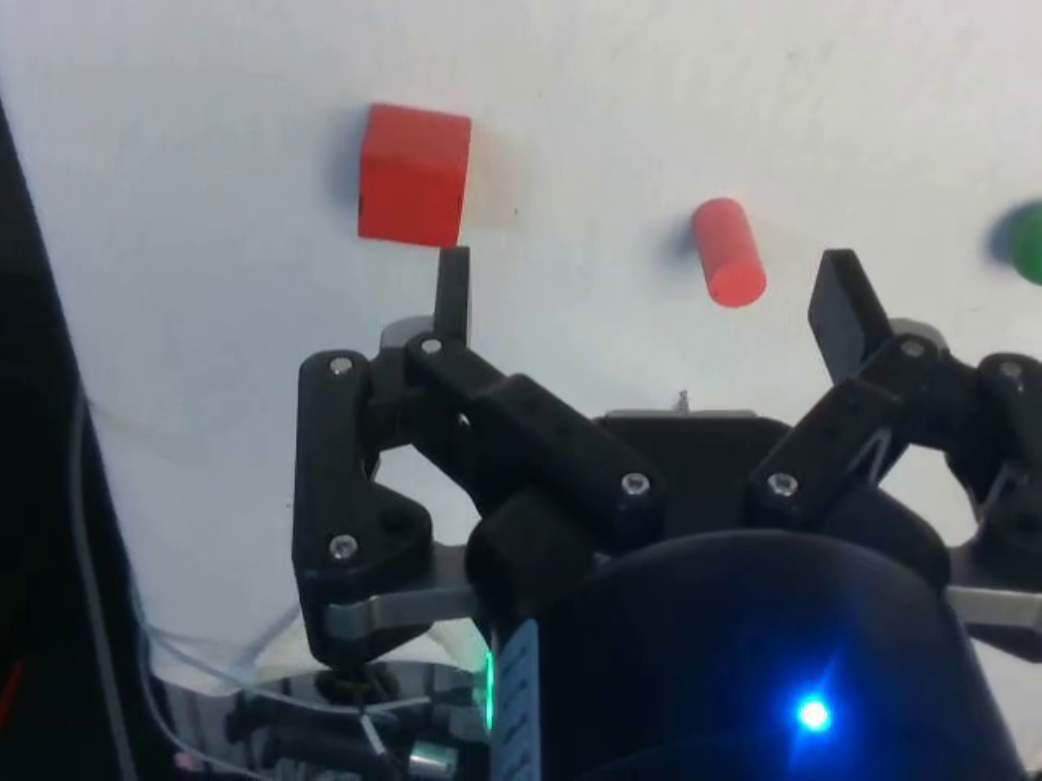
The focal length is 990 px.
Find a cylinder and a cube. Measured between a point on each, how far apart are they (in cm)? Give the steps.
Cylinder: pixel (728, 251), depth ≈ 49.6 cm
Cube: pixel (415, 173), depth ≈ 46.5 cm
Offset in the image plane ≈ 15.6 cm
Depth offset = 49.6 - 46.5 = 3.1 cm
Straight-line distance = √(offset in the image plane² + depth offset²) = √(15.6² + 3.1²) = 15.9 cm
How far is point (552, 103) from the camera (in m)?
0.497
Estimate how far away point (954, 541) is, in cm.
71.7
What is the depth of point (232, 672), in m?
0.811
